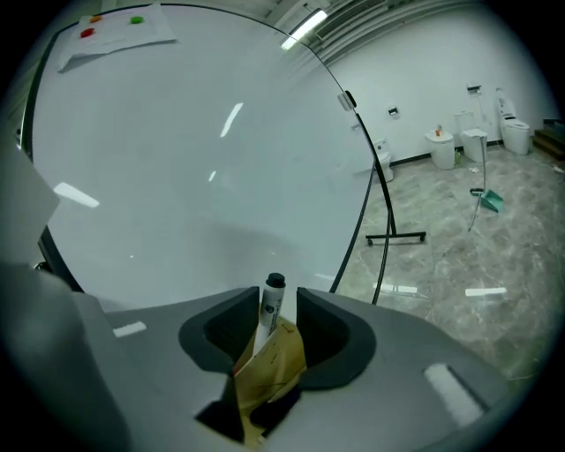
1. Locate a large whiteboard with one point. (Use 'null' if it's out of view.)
177,158
